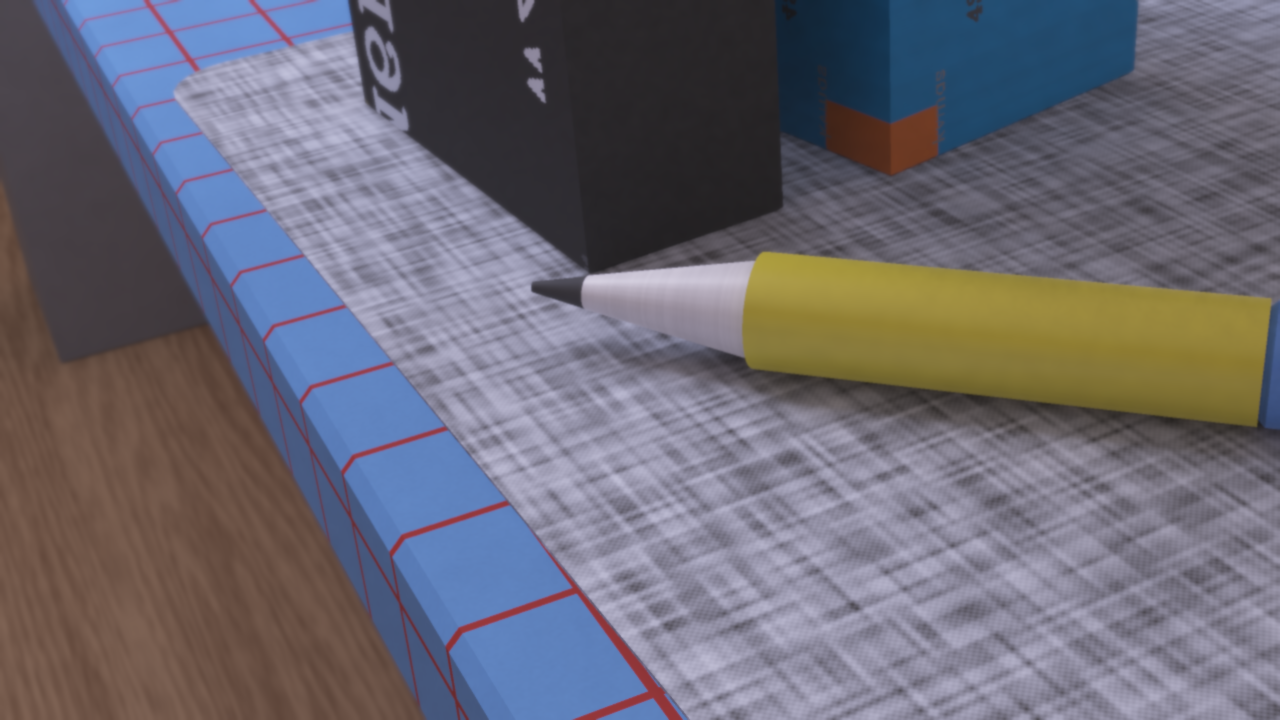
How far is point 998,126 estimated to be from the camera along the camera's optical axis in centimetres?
31.7

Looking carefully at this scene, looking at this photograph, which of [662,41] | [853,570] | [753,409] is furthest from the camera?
[662,41]

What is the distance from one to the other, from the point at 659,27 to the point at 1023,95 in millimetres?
82

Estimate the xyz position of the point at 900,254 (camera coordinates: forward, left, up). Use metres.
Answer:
(0.281, -0.041, 0.017)

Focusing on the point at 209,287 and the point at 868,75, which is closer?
the point at 868,75

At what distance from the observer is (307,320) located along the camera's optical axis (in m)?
0.278

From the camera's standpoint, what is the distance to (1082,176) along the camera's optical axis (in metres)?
0.300

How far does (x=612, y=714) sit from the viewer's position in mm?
194

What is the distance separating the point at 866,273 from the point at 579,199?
0.055 meters

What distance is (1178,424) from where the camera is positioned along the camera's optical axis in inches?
9.18

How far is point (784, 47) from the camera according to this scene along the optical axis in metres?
0.315

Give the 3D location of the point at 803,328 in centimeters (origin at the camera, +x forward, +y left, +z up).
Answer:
(24.1, -2.2, 0.4)

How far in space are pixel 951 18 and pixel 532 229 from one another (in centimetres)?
7.9

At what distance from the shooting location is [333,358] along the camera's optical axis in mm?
267

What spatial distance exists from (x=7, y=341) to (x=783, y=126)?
1765mm

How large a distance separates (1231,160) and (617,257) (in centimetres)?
10.7

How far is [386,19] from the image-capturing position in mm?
326

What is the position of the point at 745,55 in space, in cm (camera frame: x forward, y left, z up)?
(28.0, -1.7, 4.8)

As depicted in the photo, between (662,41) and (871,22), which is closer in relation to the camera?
(662,41)

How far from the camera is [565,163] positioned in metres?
0.276

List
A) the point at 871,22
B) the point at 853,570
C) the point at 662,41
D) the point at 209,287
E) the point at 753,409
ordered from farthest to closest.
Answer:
the point at 209,287 → the point at 871,22 → the point at 662,41 → the point at 753,409 → the point at 853,570

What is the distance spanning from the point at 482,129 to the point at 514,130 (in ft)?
0.045
